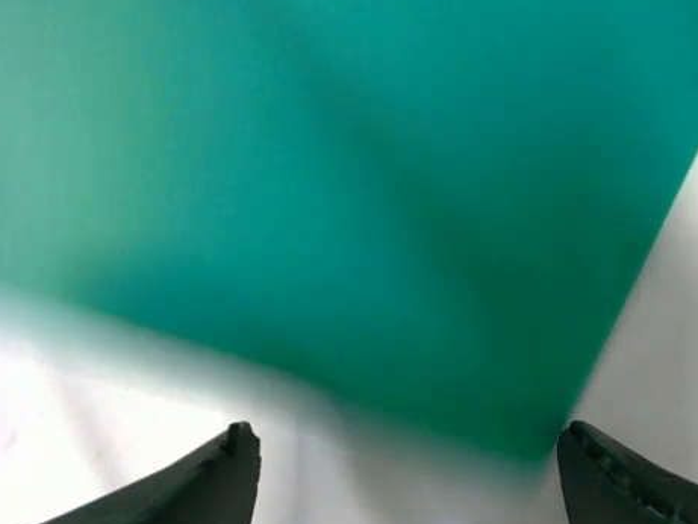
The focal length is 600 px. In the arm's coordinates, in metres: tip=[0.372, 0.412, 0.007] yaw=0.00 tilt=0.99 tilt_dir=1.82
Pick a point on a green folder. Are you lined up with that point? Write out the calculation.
Green folder: pixel (385, 188)
Spot straight below the gripper: (429, 433)
Gap right in the picture: about -0.010 m
Gap up in the picture: about 0.070 m
Picture right, in the arm's axes = (cos(yaw), sin(yaw)) = (cos(0.00), sin(0.00)) = (1.000, 0.000)
Picture up, in the arm's axes = (-sin(yaw), cos(yaw)) = (0.000, 1.000)
Move = gap right * picture right + gap up * picture up = -0.010 * (1.000, 0.000) + 0.070 * (0.000, 1.000) = (-0.010, 0.070) m
Goal = tip + move = (0.372, 0.412) + (-0.010, 0.070) = (0.362, 0.482) m
Length of the move = sqrt((-0.010)^2 + 0.070^2) = 0.071 m
Lined up (within 0.02 m)? 0.071 >= 0.02, so no
